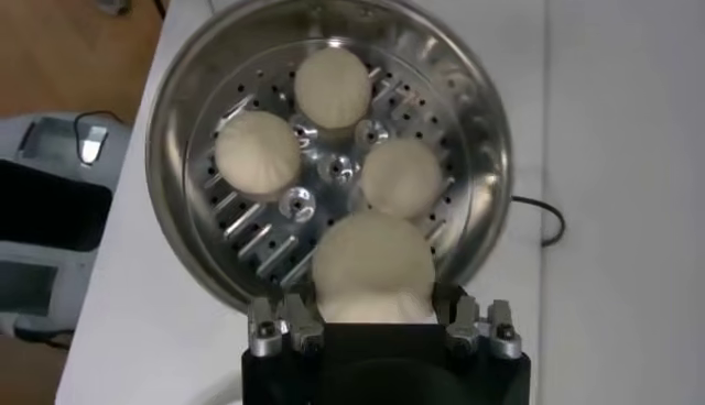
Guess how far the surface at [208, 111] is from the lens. ~0.348 metres
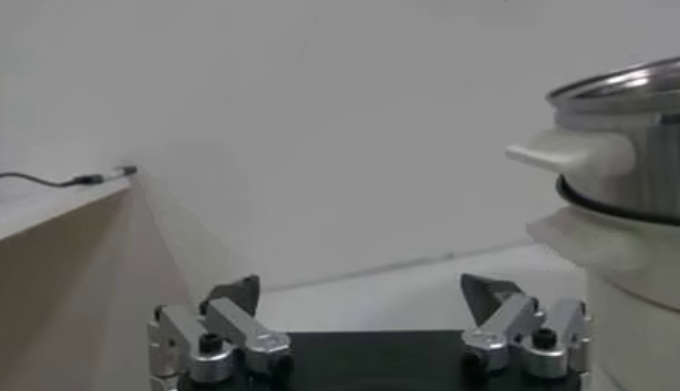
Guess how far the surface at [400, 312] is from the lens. ~0.578 metres
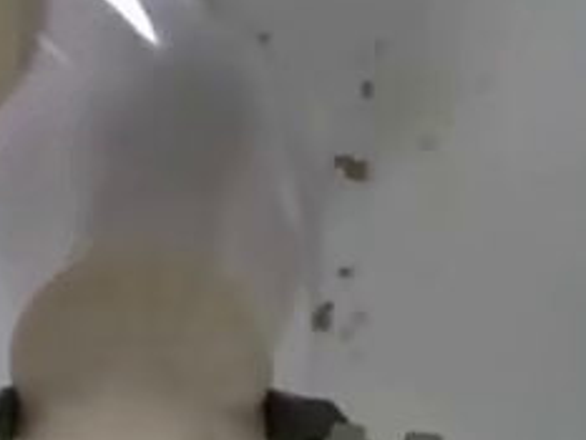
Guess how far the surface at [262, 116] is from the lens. ~0.334 metres
